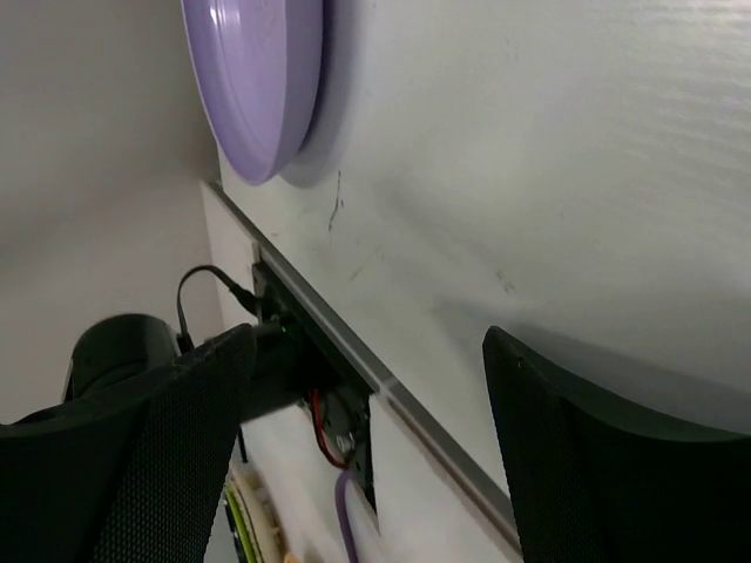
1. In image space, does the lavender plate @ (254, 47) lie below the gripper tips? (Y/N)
N
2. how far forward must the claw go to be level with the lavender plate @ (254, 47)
21.8 cm
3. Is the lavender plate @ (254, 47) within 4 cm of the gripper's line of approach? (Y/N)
N
